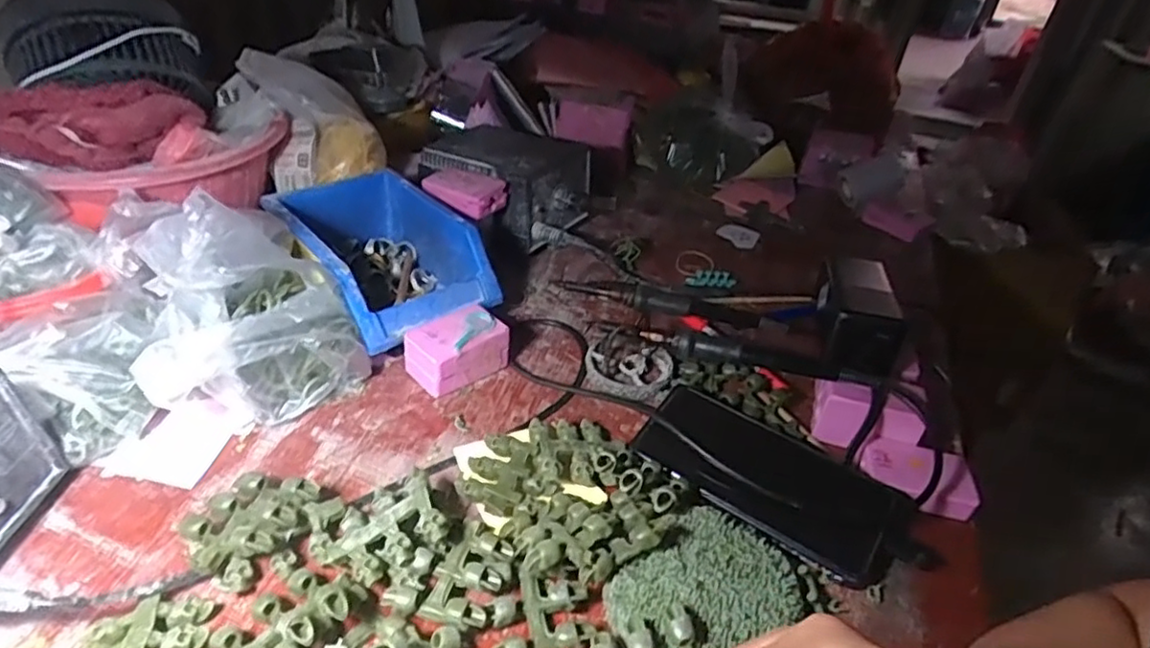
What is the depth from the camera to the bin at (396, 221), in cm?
55.6
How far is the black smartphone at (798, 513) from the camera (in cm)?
43.1
